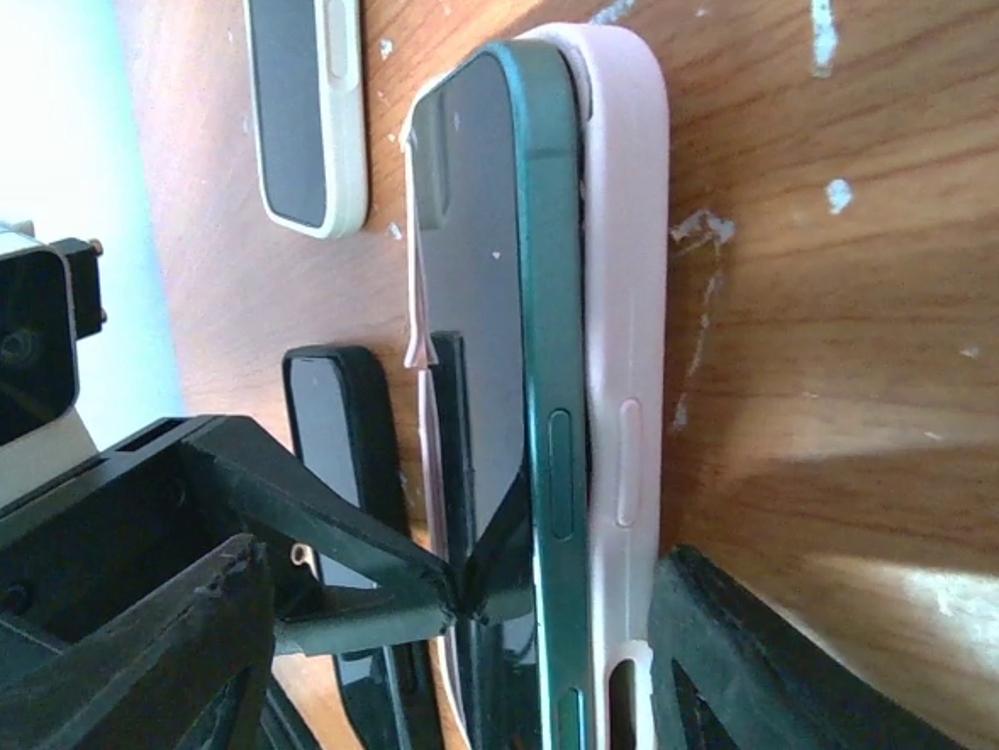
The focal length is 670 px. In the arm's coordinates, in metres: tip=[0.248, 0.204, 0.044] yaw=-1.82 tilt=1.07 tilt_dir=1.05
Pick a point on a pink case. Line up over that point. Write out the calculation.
Pink case: pixel (613, 63)
Going straight down, the gripper lands at: (510, 550)
Offset right in the picture: about 0.008 m
Offset up in the picture: about 0.067 m
Picture right, in the arm's axes = (cos(yaw), sin(yaw)) = (cos(-1.82), sin(-1.82)) = (-0.247, -0.969)
Picture up, in the arm's axes = (-sin(yaw), cos(yaw)) = (0.969, -0.247)
Move = offset right * picture right + offset up * picture up = 0.008 * (-0.247, -0.969) + 0.067 * (0.969, -0.247) = (0.063, -0.024) m
Goal = tip + move = (0.248, 0.204) + (0.063, -0.024) = (0.311, 0.180) m
Length of the move = sqrt(0.063^2 + (-0.024)^2) = 0.067 m
Lined up already (within 0.02 m)? 0.067 >= 0.02, so no
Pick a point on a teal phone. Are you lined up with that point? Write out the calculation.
Teal phone: pixel (496, 134)
Going straight down, the gripper lands at: (510, 550)
Offset right in the picture: about -0.003 m
Offset up in the picture: about 0.060 m
Picture right, in the arm's axes = (cos(yaw), sin(yaw)) = (cos(-1.82), sin(-1.82)) = (-0.247, -0.969)
Picture up, in the arm's axes = (-sin(yaw), cos(yaw)) = (0.969, -0.247)
Move = offset right * picture right + offset up * picture up = -0.003 * (-0.247, -0.969) + 0.060 * (0.969, -0.247) = (0.059, -0.012) m
Goal = tip + move = (0.248, 0.204) + (0.059, -0.012) = (0.307, 0.192) m
Length of the move = sqrt(0.059^2 + (-0.012)^2) = 0.060 m
Lined up (within 0.02 m)? 0.060 >= 0.02, so no
